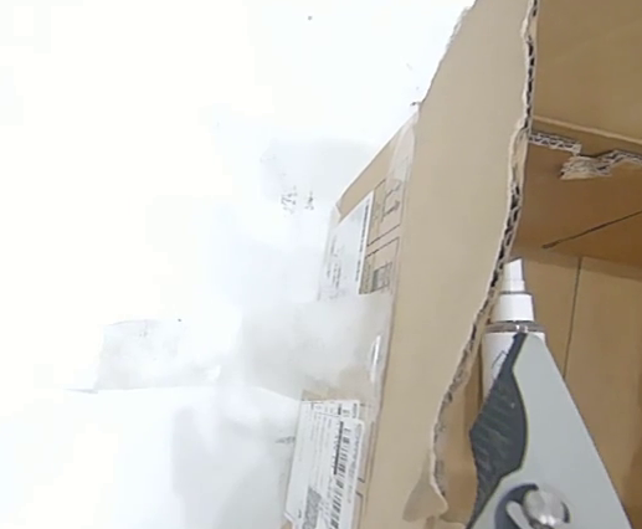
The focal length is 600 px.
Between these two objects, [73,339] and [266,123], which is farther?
[266,123]

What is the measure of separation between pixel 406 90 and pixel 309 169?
0.317 ft

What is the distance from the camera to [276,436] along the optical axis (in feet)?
1.314

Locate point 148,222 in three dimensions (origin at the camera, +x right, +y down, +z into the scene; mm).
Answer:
(-119, -29, 404)

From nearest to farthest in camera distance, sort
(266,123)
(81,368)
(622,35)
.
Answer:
(622,35)
(81,368)
(266,123)

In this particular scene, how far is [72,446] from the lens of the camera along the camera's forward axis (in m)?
0.366

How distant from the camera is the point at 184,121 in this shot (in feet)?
1.384

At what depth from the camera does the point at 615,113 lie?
29.1 centimetres

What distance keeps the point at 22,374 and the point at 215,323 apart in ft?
0.443

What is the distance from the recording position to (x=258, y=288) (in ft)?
1.361

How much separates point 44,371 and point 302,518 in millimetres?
193

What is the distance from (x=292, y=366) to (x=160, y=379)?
9.1 cm

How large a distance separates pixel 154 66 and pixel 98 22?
0.170 ft

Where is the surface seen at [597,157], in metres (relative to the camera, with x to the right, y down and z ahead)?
(0.130, -0.050, 0.310)

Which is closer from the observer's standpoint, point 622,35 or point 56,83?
point 622,35

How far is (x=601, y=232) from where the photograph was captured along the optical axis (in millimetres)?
408

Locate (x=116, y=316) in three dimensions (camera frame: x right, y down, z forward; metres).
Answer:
(-0.138, 0.034, 0.388)

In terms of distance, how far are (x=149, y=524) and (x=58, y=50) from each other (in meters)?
0.338

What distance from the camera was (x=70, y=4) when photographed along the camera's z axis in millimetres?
415

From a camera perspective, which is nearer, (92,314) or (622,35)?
(622,35)

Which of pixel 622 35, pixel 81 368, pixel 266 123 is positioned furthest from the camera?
pixel 266 123

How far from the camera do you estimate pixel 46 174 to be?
391 mm

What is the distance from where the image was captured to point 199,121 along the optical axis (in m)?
0.424
